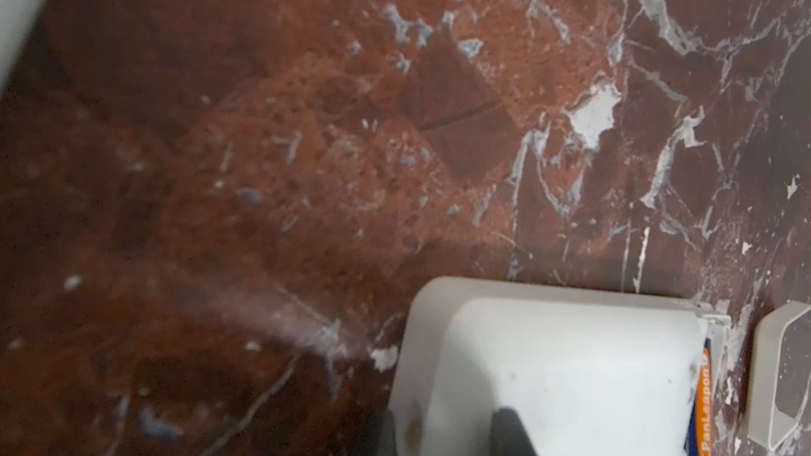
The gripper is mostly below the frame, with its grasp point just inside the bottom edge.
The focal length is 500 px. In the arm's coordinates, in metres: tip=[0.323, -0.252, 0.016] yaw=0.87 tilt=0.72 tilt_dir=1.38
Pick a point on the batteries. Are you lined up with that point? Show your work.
Batteries: at (700, 414)
Spot straight below the gripper: (439, 444)
Gap right in the image: about 0.094 m
Gap up in the image: about -0.029 m, ignoring height (the point only appears above the landing spot because of the viewpoint)
Image right, in the arm's axes = (cos(yaw), sin(yaw)) = (cos(0.87), sin(0.87)) = (0.645, 0.764)
Image up, in the arm's axes = (-sin(yaw), cos(yaw)) = (-0.764, 0.645)
Move = gap right * image right + gap up * image up = 0.094 * (0.645, 0.764) + (-0.029) * (-0.764, 0.645) = (0.083, 0.053) m
Target = tip + move = (0.323, -0.252) + (0.083, 0.053) = (0.406, -0.199) m
Distance to move = sqrt(0.083^2 + 0.053^2) = 0.098 m
Lined up (within 0.02 m)? 0.098 >= 0.02, so no
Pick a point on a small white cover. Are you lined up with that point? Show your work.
Small white cover: at (773, 381)
Spot straight below the gripper: (439, 444)
Gap right in the image: about 0.176 m
Gap up in the image: about -0.053 m, ignoring height (the point only appears above the landing spot because of the viewpoint)
Image right, in the arm's axes = (cos(yaw), sin(yaw)) = (cos(0.87), sin(0.87)) = (0.645, 0.764)
Image up, in the arm's axes = (-sin(yaw), cos(yaw)) = (-0.764, 0.645)
Move = gap right * image right + gap up * image up = 0.176 * (0.645, 0.764) + (-0.053) * (-0.764, 0.645) = (0.154, 0.100) m
Target = tip + move = (0.323, -0.252) + (0.154, 0.100) = (0.477, -0.152) m
Distance to move = sqrt(0.154^2 + 0.100^2) = 0.184 m
Lined up (within 0.02 m)? 0.184 >= 0.02, so no
